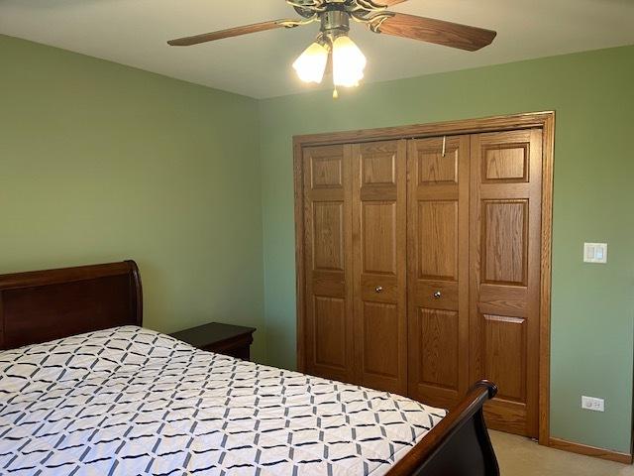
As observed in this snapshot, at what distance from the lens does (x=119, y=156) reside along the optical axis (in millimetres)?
3057

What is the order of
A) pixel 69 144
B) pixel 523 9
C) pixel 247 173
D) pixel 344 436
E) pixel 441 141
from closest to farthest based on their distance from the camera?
pixel 344 436 → pixel 523 9 → pixel 69 144 → pixel 441 141 → pixel 247 173

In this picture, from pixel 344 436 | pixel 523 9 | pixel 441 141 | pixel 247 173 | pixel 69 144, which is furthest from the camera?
pixel 247 173

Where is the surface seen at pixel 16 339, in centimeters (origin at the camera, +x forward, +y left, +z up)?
(249, 146, -49)

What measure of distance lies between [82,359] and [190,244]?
126 cm

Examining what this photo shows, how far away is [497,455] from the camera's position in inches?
118

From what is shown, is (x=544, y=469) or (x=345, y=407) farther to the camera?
(x=544, y=469)

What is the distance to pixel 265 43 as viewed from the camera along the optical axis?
264 cm

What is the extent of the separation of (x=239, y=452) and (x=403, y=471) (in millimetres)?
582

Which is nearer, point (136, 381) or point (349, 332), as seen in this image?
point (136, 381)

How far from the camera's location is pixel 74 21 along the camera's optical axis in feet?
7.60

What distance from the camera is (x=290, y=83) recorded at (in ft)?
11.7

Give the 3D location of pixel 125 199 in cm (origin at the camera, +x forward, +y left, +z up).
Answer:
(310, 116, 23)

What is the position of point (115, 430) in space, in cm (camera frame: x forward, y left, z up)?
(183, 72, -68)

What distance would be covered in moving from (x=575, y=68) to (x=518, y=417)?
213 centimetres

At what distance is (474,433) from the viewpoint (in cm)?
190

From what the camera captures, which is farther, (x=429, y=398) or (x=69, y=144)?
(x=429, y=398)

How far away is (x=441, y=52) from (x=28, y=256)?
96.1 inches

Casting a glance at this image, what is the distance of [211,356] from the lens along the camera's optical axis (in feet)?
8.89

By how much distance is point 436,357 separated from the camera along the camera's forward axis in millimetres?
3520

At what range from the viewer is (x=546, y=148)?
301cm

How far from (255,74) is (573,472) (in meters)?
3.00

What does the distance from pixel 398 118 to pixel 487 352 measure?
65.2 inches
